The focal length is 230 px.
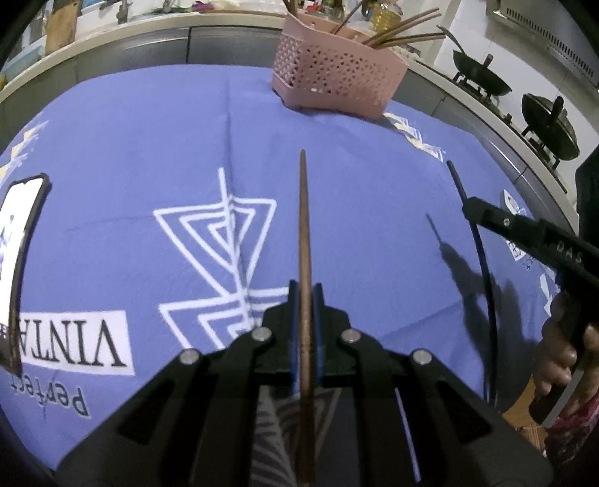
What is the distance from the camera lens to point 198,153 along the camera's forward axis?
0.540ft

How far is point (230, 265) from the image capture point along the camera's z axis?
12.6 centimetres

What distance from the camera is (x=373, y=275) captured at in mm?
150

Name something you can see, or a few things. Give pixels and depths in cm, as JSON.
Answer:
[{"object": "cloth", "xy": [337, 157], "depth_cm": 21.0}, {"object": "basket", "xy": [337, 82], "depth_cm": 23.1}]

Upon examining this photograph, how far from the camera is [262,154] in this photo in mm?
183

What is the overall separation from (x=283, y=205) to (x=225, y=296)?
0.075 meters

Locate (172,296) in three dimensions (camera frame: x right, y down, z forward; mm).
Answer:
(-70, 32, 106)

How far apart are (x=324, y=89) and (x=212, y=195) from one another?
194 millimetres

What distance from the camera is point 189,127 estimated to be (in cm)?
18.1

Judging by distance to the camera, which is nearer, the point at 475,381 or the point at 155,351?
the point at 155,351

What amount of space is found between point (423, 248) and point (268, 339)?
0.156 meters

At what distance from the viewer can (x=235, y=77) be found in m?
0.277

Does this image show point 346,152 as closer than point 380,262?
No

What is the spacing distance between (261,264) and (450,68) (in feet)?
4.886

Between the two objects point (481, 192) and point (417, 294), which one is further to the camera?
point (481, 192)

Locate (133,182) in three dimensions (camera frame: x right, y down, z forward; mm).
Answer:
(-126, -40, 133)

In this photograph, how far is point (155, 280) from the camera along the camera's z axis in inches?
4.23

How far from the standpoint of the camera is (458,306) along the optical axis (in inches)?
6.13
